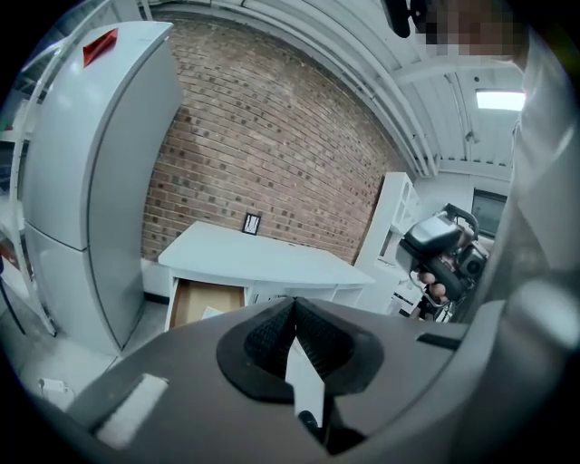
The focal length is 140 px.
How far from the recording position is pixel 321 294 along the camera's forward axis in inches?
32.45

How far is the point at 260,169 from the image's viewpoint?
93.4 centimetres

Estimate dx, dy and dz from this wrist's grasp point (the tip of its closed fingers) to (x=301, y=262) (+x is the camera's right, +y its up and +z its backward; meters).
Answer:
(0.045, -0.134, -0.684)

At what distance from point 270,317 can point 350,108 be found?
1801 mm

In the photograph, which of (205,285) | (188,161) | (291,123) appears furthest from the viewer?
(291,123)

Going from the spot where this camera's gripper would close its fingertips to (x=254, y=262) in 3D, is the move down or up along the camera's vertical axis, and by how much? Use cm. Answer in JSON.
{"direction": "down", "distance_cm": 8.5}

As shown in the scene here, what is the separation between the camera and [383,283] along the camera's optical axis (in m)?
1.273

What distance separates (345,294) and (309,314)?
3.546ft

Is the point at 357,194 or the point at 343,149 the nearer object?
the point at 343,149

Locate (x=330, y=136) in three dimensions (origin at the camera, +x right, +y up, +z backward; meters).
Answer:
(0.351, 0.871, -1.097)

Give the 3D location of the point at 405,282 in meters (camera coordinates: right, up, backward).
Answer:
(1.289, -0.590, -1.247)

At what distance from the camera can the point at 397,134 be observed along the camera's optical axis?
1400 millimetres

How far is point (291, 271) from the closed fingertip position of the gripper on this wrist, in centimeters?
53.1

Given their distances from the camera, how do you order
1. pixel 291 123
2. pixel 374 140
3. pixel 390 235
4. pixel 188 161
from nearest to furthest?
1. pixel 188 161
2. pixel 291 123
3. pixel 374 140
4. pixel 390 235

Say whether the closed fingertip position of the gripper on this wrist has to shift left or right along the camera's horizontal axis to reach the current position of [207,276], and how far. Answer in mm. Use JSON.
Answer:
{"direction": "left", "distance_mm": 299}

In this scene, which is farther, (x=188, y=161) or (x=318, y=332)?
(x=188, y=161)

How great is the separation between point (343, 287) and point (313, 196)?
0.785m

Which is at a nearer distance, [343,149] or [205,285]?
[205,285]

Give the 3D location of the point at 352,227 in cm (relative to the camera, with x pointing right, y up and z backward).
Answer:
(71.7, 3.2, -154.3)

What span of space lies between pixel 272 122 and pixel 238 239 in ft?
2.887

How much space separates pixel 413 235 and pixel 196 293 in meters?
0.735

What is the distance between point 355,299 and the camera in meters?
0.929

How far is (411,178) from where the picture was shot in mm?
2030

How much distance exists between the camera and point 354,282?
0.748 meters

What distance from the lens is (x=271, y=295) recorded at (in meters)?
1.157

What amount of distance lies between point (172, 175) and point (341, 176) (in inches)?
54.97

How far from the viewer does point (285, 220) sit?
113.7 cm
